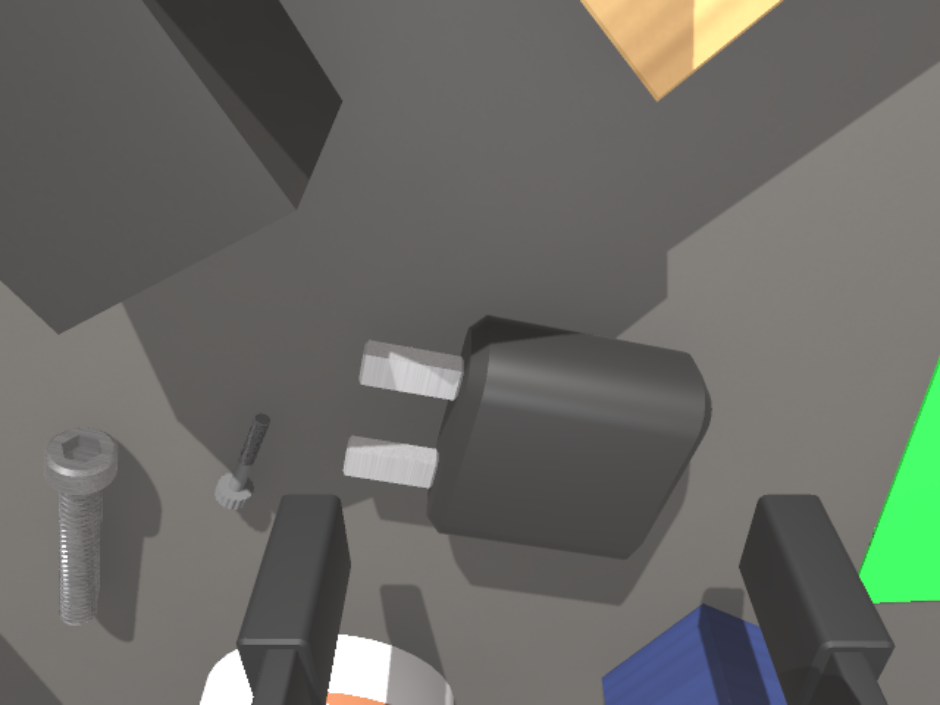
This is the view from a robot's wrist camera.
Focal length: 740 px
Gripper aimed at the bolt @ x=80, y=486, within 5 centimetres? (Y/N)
N
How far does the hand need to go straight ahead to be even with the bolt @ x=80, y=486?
1.5 centimetres
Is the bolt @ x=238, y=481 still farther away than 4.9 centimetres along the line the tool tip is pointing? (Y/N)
N
